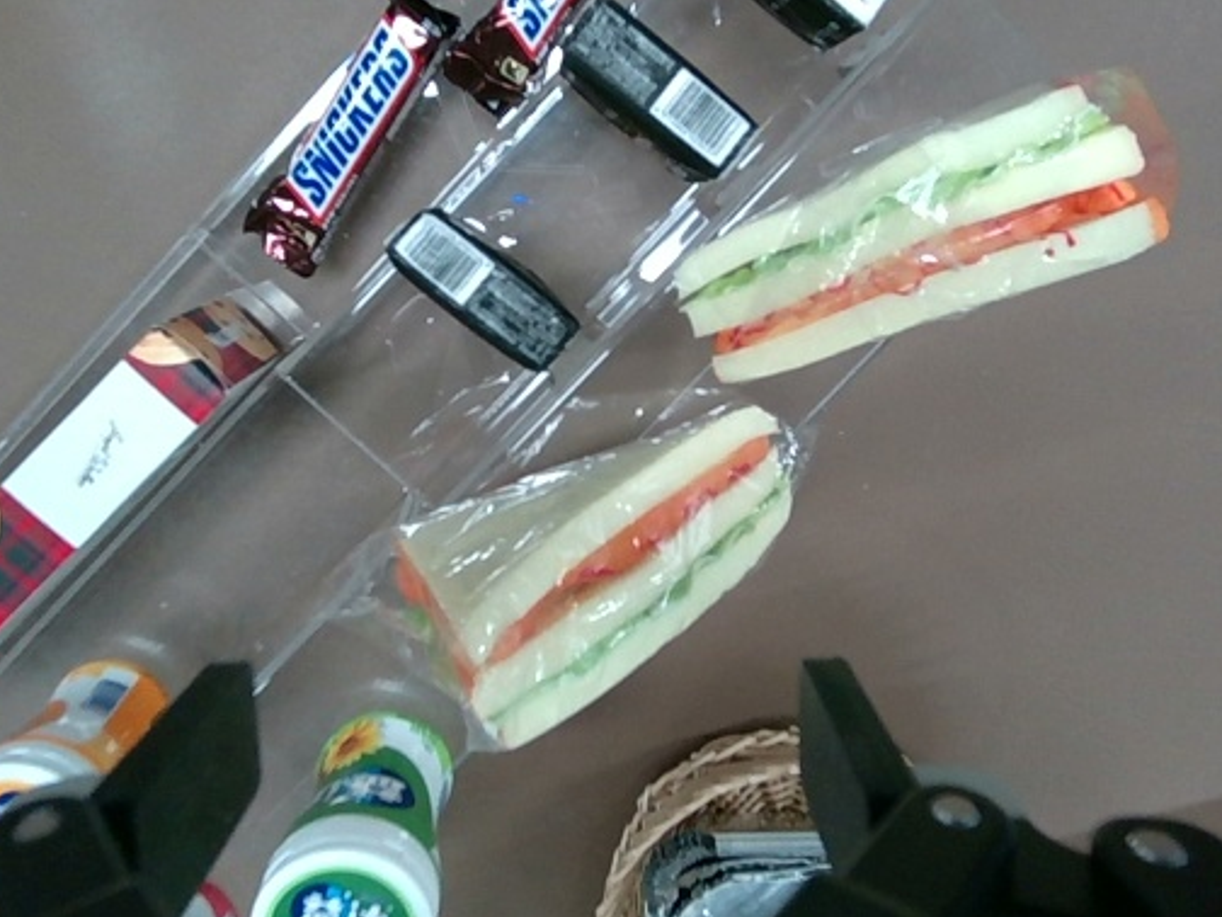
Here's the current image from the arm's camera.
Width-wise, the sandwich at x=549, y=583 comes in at 6.6 cm.
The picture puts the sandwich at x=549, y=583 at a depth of 25.6 cm.
